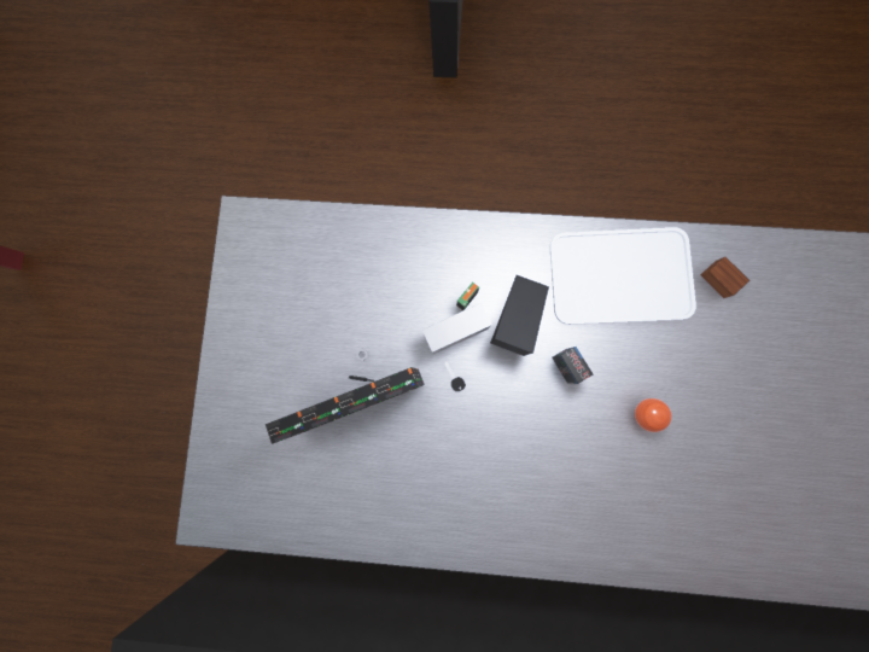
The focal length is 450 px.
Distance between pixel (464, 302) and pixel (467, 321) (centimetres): 4.0
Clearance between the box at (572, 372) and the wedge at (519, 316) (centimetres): 4.6
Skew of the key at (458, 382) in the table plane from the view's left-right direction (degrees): 61
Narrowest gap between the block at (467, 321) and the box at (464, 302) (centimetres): 0.8
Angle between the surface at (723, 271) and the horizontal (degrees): 1
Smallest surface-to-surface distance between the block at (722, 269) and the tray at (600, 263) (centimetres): 1.8
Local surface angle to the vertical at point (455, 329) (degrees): 90
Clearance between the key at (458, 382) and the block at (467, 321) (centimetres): 2.2
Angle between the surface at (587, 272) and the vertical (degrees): 90
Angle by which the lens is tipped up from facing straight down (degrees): 7
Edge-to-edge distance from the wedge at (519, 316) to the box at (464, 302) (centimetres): 5.2
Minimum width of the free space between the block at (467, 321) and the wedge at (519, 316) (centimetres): 1.2
